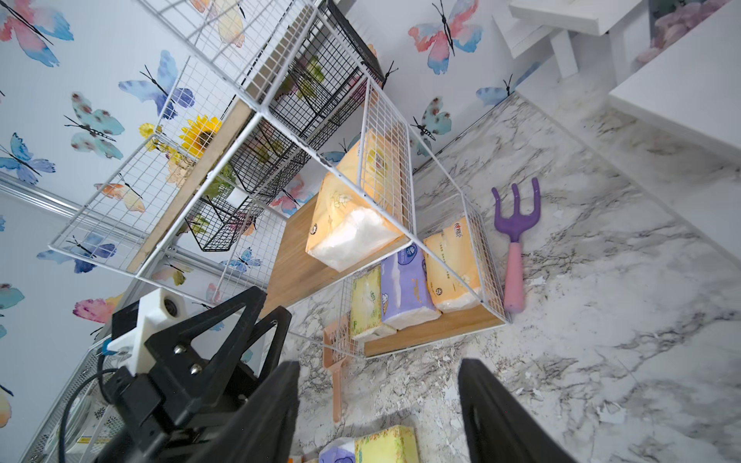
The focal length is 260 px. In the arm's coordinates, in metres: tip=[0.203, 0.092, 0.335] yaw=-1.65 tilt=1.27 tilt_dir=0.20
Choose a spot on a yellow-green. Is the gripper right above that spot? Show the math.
Yellow-green: at (367, 300)
Spot straight below the gripper: (578, 436)
Gap right in the image ≈ -0.266 m
Gap up in the image ≈ 0.215 m
Image right, in the arm's axes = (cos(yaw), sin(yaw)) = (cos(-1.65), sin(-1.65)) = (-0.079, -0.997)
Image up, in the arm's axes = (-sin(yaw), cos(yaw)) = (0.997, -0.079)
Move = gap right × image right + gap up × image up = -0.266 × (-0.079, -0.997) + 0.215 × (0.997, -0.079) = (0.235, 0.248) m
Goal = tip + move = (0.203, 0.092) + (0.235, 0.248) = (0.438, 0.340) m
Length of the move = √(0.235² + 0.248²) = 0.342 m
Lined up (within 0.02 m)? 0.342 ≥ 0.02, so no
